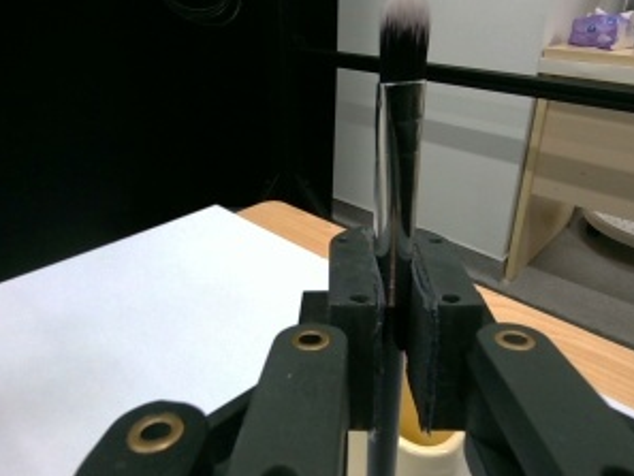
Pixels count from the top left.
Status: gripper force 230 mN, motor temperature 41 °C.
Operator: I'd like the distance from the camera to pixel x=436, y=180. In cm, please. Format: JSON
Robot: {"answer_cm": 159}
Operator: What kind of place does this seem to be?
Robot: It seems to be an indoor room, perhaps an office or lab, with a table and some furniture behind it.
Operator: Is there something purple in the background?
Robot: Yes, at the top right.
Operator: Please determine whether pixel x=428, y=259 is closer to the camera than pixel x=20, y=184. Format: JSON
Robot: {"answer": true}
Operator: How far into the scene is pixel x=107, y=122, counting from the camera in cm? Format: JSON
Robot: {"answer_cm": 135}
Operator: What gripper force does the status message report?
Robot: The status message reports a gripper force of 230 mN.
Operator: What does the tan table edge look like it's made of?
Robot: It looks like it's made of wood or a wood-effect board.
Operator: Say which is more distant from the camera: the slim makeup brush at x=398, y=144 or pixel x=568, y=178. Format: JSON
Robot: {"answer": "pixel x=568, y=178"}
